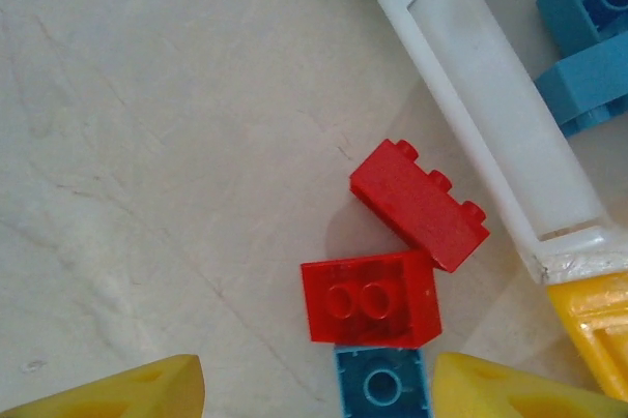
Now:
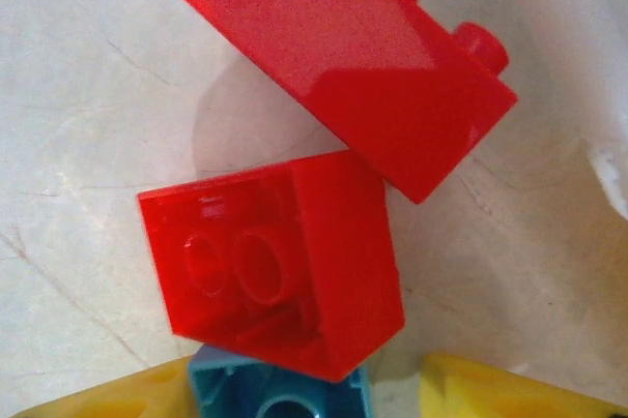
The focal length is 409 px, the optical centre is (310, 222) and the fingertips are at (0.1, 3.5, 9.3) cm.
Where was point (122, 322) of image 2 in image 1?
[274, 337]
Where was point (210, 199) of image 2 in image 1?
[348, 267]
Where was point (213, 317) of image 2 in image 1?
[338, 330]
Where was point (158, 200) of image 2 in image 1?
[313, 268]
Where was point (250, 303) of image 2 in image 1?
[363, 320]
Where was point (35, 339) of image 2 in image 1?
[218, 346]
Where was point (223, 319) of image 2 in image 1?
[343, 331]
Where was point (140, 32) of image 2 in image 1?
[303, 182]
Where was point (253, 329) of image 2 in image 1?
[369, 332]
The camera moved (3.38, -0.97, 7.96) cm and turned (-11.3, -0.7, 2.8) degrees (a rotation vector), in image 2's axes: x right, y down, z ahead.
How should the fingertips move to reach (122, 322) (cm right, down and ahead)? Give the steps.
In image 1: (274, 337)
Lens distortion: small
Corrected for the turn = (274, 337) rotated by (11.3, 0.7, -2.8) degrees = (284, 255)
Disparity in x = 284 - 122 = 162 px
Pixels from centre = 284 - 310 = -26 px
Depth = (focal length · move right - pixels from centre · move ahead) / disparity = (409 · 3.38 - (-26) · 7.96) / 162 = (1382.42 - (-206.96)) / 162 = 1589.38 / 162 = 9.8 cm
Right of the camera = (x - centre x) · depth / focal length = (122 - 310) · 9.8 / 409 = -4.5 cm
Down from the camera = (y - centre y) · depth / focal length = (322 - 222) · 9.8 / 409 = 2.4 cm
From the fingertips = (right, down, depth) - fingertips = (-4.5, 2.4, 9.8) - (0.1, 3.5, 9.3) = (-4.6, -1.1, 0.5) cm
Between the fingers? maybe
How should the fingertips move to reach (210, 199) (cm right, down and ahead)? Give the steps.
In image 1: (348, 267)
Lens distortion: small
Corrected for the turn = (348, 267) rotated by (11.3, 0.7, -2.8) degrees = (353, 184)
Disparity in x = 353 - 210 = 143 px
Pixels from centre = 353 - 310 = 43 px
Depth = (focal length · move right - pixels from centre · move ahead) / disparity = (409 · 3.38 - 43 · 7.96) / 143 = (1382.42 - 342.28) / 143 = 1040.14 / 143 = 7.3 cm
Right of the camera = (x - centre x) · depth / focal length = (210 - 310) · 7.3 / 409 = -1.8 cm
Down from the camera = (y - centre y) · depth / focal length = (199 - 222) · 7.3 / 409 = -0.4 cm
From the fingertips = (right, down, depth) - fingertips = (-1.8, -0.4, 7.3) - (0.1, 3.5, 9.3) = (-1.9, -3.9, -2.0) cm
Between the fingers? no
